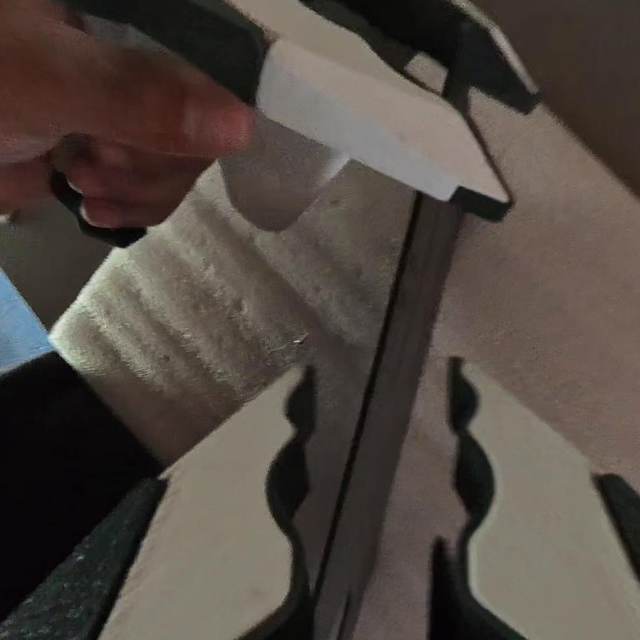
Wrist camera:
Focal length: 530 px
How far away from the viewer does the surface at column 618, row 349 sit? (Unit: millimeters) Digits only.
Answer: 238
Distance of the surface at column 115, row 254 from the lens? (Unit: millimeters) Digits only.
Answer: 341
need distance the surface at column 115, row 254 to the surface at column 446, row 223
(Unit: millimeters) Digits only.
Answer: 216
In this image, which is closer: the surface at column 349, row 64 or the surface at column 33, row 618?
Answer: surface at column 33, row 618
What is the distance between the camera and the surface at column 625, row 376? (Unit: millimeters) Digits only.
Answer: 236
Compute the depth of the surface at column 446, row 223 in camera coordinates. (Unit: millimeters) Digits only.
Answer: 198
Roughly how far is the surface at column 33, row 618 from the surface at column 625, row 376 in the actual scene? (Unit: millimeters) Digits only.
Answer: 249
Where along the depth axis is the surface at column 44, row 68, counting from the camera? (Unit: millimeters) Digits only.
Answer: 153
